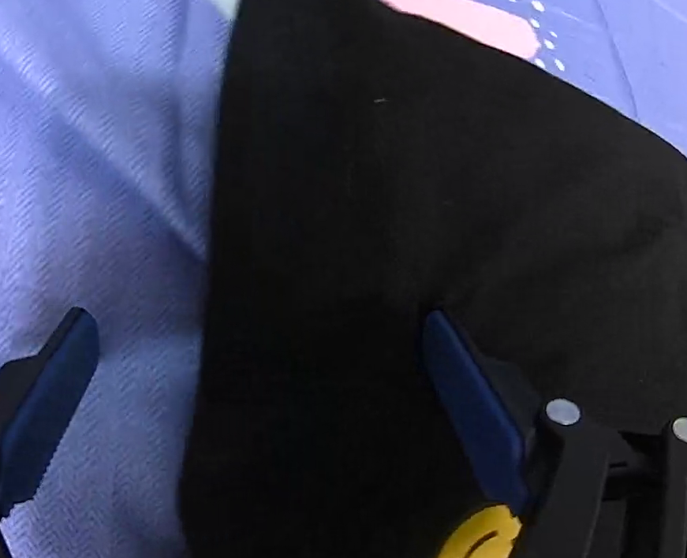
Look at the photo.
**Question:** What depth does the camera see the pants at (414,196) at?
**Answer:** It's 0.130 m away.

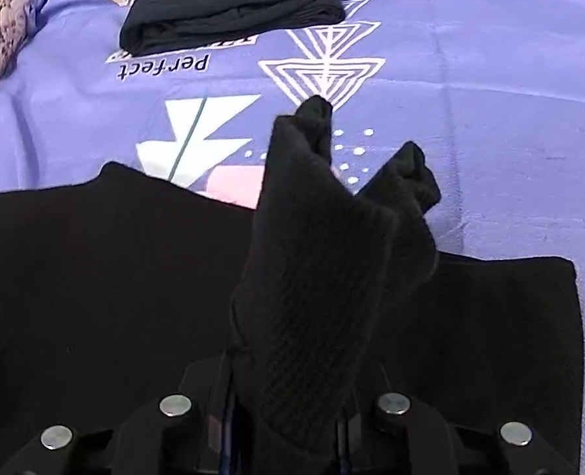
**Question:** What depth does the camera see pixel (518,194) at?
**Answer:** It's 0.231 m away.

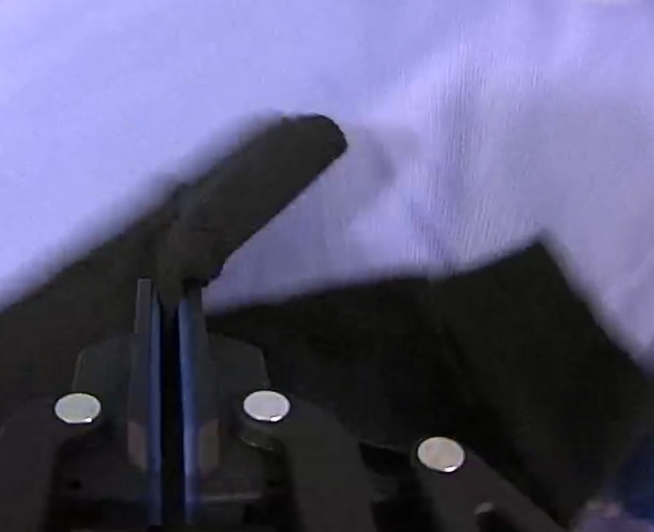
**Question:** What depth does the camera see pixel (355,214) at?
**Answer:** It's 0.213 m away.

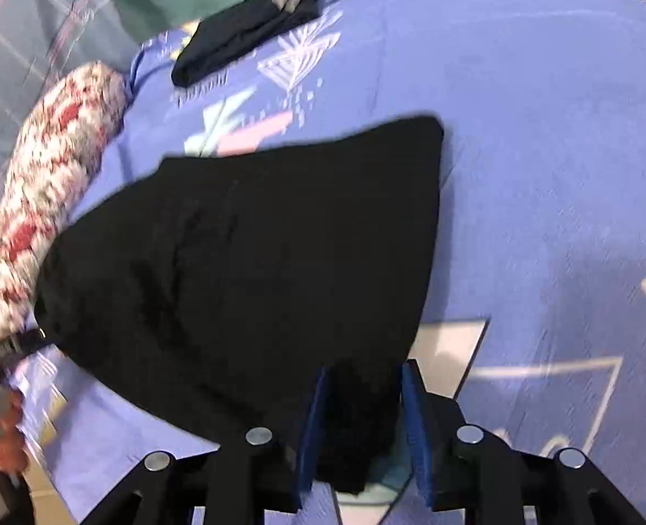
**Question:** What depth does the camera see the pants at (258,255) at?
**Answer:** It's 0.198 m away.

